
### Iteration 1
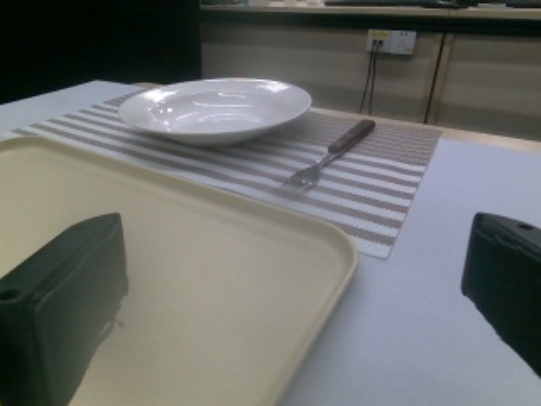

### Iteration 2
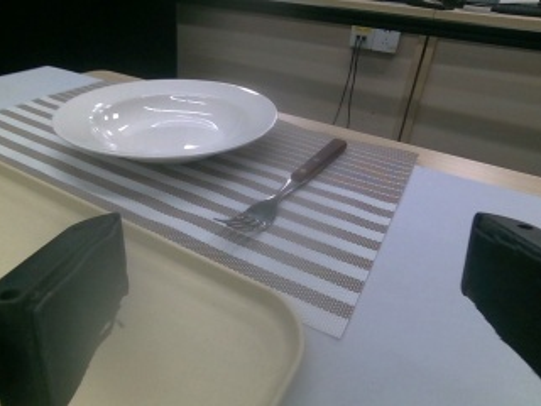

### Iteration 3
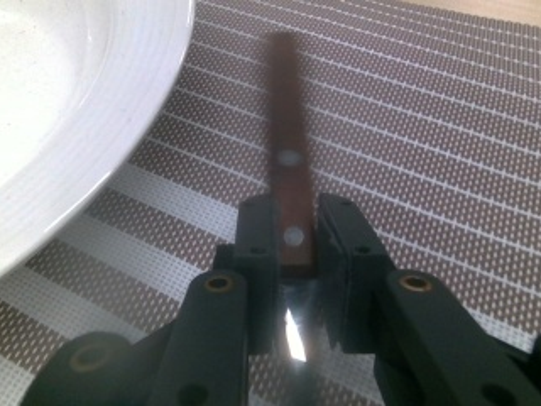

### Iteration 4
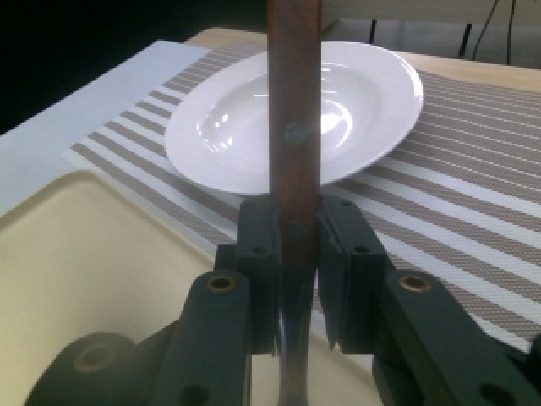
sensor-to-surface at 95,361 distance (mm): 57
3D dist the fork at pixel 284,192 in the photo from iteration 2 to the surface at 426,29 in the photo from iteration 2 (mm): 1019
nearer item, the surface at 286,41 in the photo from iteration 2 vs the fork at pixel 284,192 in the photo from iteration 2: fork at pixel 284,192 in the photo from iteration 2
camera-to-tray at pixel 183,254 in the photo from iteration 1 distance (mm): 227
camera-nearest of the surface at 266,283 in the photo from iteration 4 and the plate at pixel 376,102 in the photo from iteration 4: surface at 266,283 in the photo from iteration 4
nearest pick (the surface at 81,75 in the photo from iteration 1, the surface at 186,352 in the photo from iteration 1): surface at 186,352 in the photo from iteration 1
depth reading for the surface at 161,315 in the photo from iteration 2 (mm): 192
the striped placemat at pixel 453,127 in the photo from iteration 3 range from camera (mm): 131
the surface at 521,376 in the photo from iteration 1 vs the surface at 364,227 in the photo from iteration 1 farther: surface at 364,227 in the photo from iteration 1
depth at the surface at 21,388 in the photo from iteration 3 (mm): 94
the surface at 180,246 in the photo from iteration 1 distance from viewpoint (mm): 234
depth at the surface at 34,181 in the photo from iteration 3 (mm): 89
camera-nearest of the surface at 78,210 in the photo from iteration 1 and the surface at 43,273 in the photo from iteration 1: surface at 43,273 in the photo from iteration 1
